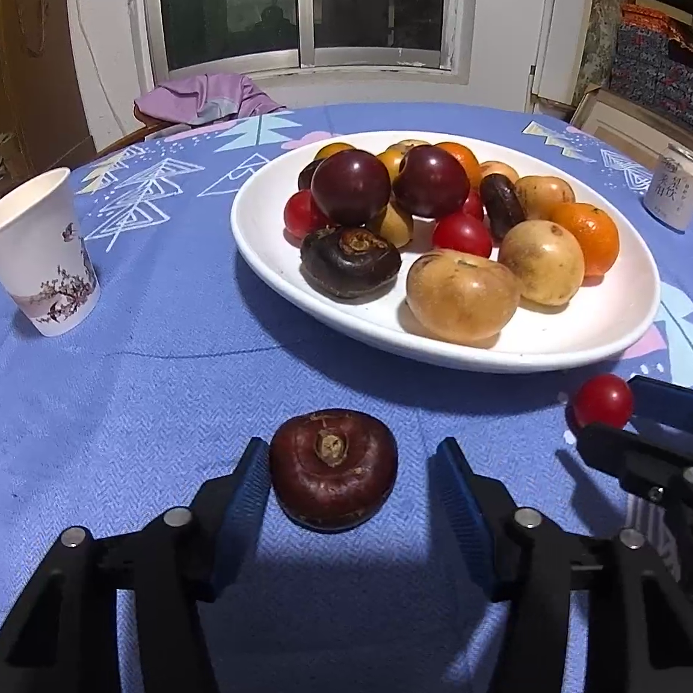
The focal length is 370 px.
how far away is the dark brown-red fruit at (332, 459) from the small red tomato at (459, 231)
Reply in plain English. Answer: Measured point to point, the small red tomato at (459, 231) and the dark brown-red fruit at (332, 459) are 0.128 metres apart.
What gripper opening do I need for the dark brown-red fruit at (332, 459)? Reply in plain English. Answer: A gripper closing on the dark brown-red fruit at (332, 459) needs an opening of about 0.040 metres.
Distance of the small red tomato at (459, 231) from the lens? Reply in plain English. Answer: Along the camera's viewing axis, the small red tomato at (459, 231) is 0.173 metres out.
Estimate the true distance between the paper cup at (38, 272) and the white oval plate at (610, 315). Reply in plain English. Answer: The estimated distance from the white oval plate at (610, 315) to the paper cup at (38, 272) is 0.303 metres.
